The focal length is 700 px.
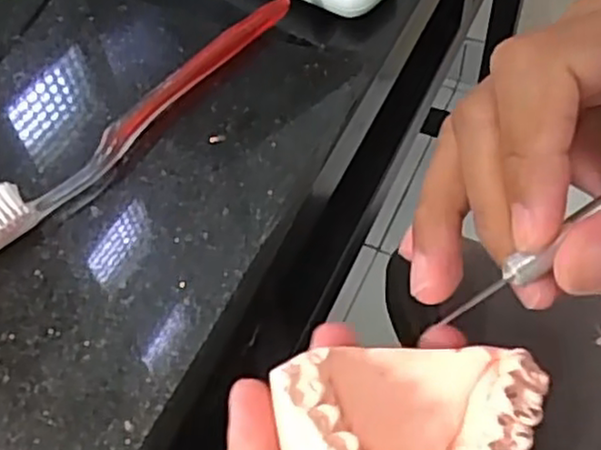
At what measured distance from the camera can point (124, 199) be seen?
276mm

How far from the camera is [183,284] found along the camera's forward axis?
254mm

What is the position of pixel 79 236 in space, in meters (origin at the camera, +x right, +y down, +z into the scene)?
(-0.085, 0.004, 0.269)

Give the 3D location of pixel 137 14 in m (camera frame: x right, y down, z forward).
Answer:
(-0.082, -0.107, 0.341)

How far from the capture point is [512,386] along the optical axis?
0.18m

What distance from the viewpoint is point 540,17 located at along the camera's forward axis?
3.620 ft

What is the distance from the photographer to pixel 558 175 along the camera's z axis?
16.0cm

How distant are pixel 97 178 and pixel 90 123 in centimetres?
3.3

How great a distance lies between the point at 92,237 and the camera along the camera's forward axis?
0.27 m

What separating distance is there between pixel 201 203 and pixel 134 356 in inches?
2.55

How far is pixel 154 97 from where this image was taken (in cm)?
29.8

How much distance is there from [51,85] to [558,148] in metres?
0.24

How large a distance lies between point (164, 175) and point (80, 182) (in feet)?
0.11

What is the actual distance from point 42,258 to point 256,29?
0.14 metres

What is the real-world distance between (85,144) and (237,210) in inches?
3.00

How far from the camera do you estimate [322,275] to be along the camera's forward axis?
15.56 inches

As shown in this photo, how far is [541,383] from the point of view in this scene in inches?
7.14

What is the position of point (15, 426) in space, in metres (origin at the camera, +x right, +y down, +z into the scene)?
(-0.090, 0.063, 0.229)
